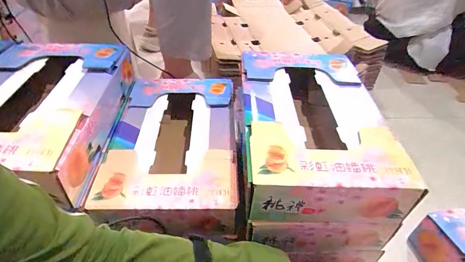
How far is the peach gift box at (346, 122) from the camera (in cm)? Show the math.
Edge pixels: (246, 184), (426, 185)
Actual span ≈ 36.0 cm
Span in the image = √((426 − 246)² + (185 − 184)²) = 180 px
Focal length ≈ 300 px
Depth = focal length × actual span / span in the image = 300 × 36.0 / 180 = 60.0 cm
